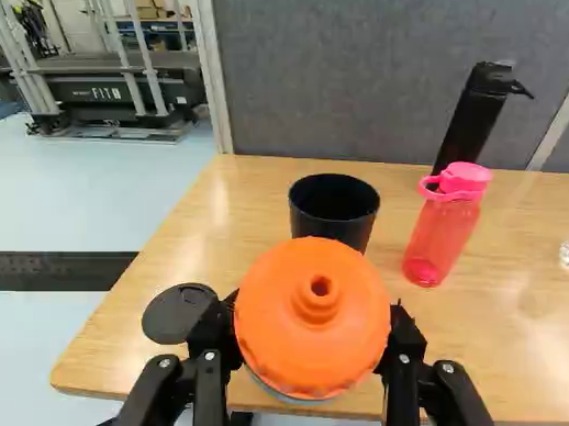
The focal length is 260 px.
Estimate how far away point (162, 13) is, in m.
4.222
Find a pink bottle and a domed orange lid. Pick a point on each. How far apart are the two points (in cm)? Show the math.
Pink bottle: at (448, 215), depth ~ 30.8 cm
Domed orange lid: at (312, 303), depth ~ 10.2 cm
Offset in the image plane ~ 17.3 cm
Depth offset = 30.8 - 10.2 = 20.6 cm
Distance = sqrt(offset in the image plane**2 + depth offset**2) = sqrt(17.3**2 + 20.6**2) = 26.9 cm
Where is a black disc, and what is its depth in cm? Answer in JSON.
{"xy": [178, 309], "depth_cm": 34.2}
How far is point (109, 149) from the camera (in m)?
2.384
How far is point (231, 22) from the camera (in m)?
0.556
